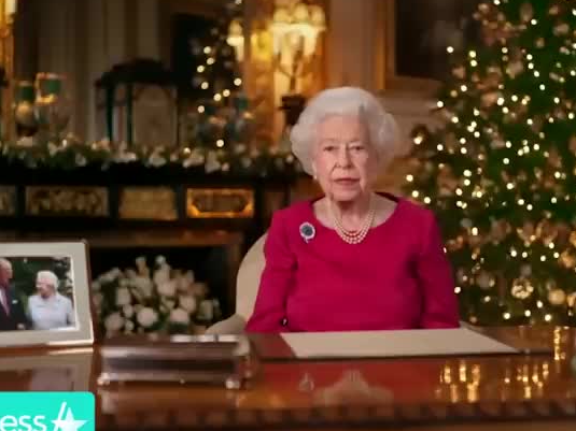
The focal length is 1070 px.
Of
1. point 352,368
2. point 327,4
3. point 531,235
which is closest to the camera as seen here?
point 352,368

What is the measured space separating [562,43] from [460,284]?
122cm

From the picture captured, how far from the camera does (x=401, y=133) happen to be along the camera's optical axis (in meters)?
2.47

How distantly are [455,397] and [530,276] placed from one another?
3376 millimetres

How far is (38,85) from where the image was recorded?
4.98 m

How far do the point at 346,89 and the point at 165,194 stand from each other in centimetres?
290

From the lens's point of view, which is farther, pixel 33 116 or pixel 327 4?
pixel 327 4

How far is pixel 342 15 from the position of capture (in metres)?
5.85

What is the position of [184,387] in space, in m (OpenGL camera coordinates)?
(-0.14, -0.24, -1.49)

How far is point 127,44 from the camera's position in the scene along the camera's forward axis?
17.3 ft

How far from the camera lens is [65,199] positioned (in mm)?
4952

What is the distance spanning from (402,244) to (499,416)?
3.24 feet

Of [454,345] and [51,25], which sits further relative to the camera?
[51,25]

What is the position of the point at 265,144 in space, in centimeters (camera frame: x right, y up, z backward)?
(-12, 37, -554)

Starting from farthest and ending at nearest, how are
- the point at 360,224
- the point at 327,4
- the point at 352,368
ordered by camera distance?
1. the point at 327,4
2. the point at 360,224
3. the point at 352,368

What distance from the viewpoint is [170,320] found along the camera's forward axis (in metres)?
3.84

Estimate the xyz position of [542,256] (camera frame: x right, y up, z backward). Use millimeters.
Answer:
(1124, -181, -4688)

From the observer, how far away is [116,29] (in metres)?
5.25

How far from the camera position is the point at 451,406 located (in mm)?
1373

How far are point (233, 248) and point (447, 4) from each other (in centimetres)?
197

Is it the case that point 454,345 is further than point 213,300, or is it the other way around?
point 213,300

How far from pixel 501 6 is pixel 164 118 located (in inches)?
68.6

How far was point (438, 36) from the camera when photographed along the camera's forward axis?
6.14 m
